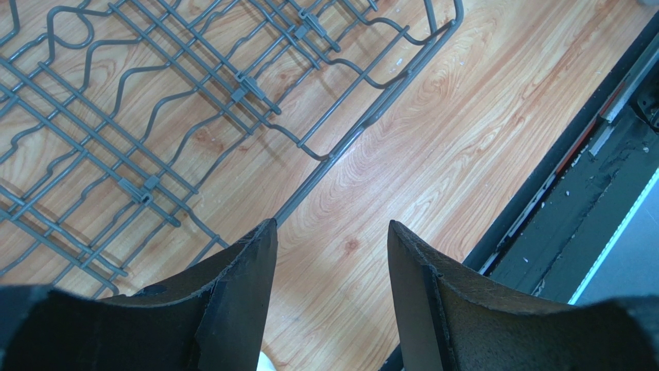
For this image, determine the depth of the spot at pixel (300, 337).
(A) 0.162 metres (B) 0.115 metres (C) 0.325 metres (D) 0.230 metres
(C) 0.325 metres
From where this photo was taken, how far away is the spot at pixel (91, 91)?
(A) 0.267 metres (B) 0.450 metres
(A) 0.267 metres
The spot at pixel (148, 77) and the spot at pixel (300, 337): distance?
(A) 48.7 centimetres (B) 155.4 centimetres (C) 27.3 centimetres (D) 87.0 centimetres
(C) 27.3 centimetres
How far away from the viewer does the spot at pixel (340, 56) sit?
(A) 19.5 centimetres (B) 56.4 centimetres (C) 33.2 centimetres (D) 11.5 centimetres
(C) 33.2 centimetres
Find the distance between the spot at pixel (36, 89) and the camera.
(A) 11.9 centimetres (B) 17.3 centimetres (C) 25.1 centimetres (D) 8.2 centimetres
(C) 25.1 centimetres
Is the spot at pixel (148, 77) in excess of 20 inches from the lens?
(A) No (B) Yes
(A) No
